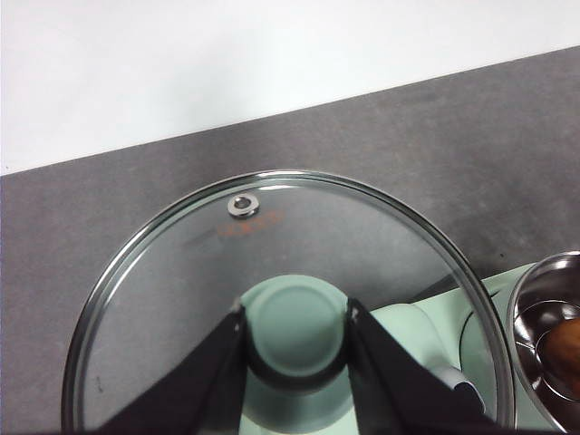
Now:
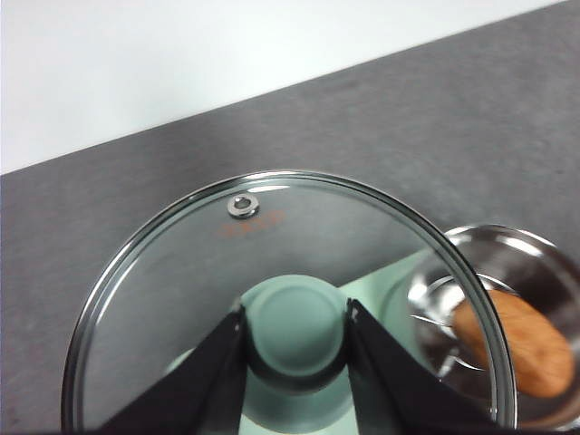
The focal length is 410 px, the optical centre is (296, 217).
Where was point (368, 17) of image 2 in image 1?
[457, 31]
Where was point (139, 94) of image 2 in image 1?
[227, 90]
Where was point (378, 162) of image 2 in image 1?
[455, 178]
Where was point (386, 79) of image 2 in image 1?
[465, 94]
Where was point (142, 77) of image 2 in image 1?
[235, 73]
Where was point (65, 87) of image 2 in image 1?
[163, 77]
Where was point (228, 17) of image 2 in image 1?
[327, 21]
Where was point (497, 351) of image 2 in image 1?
moved
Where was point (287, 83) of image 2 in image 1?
[366, 91]
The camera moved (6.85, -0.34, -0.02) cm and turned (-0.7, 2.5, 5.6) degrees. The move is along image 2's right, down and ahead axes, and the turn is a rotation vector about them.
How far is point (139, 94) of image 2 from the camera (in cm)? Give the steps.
In image 1: (227, 90)
Lens distortion: small
Corrected for the turn = (227, 90) rotated by (0.7, -2.5, -5.6) degrees = (196, 92)
Parallax in x = 196 - 139 = 57 px
Pixels from centre = 196 - 296 = -100 px
Depth = (focal length * move right - pixels from centre * move ahead) / parallax = (410 * 6.85 - (-100) * (-0.02)) / 57 = (2808.5 - 2) / 57 = 2806.5 / 57 = 49.2 cm
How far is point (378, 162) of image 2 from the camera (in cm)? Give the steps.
In image 1: (455, 178)
Lens distortion: small
Corrected for the turn = (455, 178) rotated by (0.7, -2.5, -5.6) degrees = (430, 159)
Parallax in x = 430 - 378 = 52 px
Pixels from centre = 430 - 296 = 134 px
Depth = (focal length * move right - pixels from centre * move ahead) / parallax = (410 * 6.85 - 134 * (-0.02)) / 52 = (2808.5 - (-2.68)) / 52 = 2811.18 / 52 = 54.1 cm
